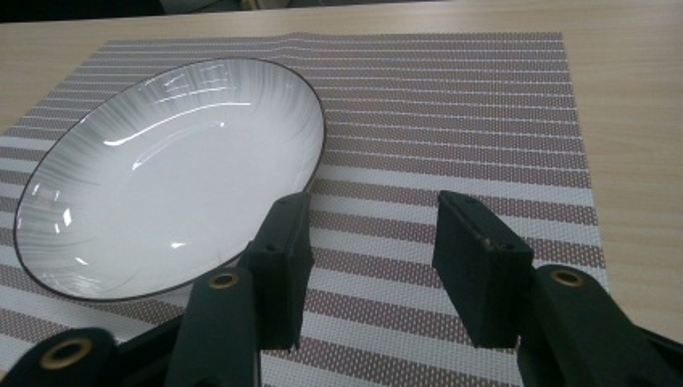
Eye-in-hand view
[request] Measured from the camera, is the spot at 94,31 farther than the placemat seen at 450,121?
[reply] yes
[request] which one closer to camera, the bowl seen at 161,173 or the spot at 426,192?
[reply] Going with the spot at 426,192.
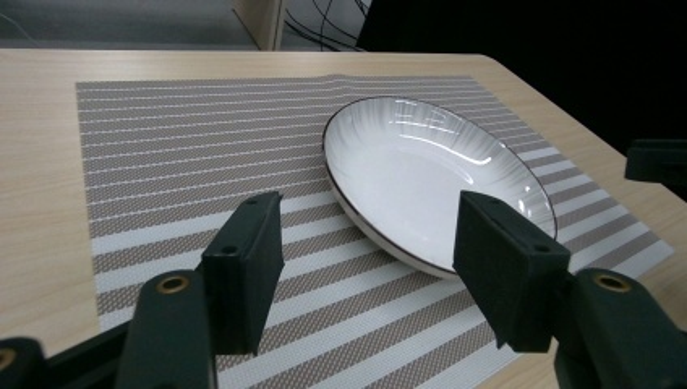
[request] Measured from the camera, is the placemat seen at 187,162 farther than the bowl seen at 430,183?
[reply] no
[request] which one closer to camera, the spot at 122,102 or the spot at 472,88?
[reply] Going with the spot at 122,102.
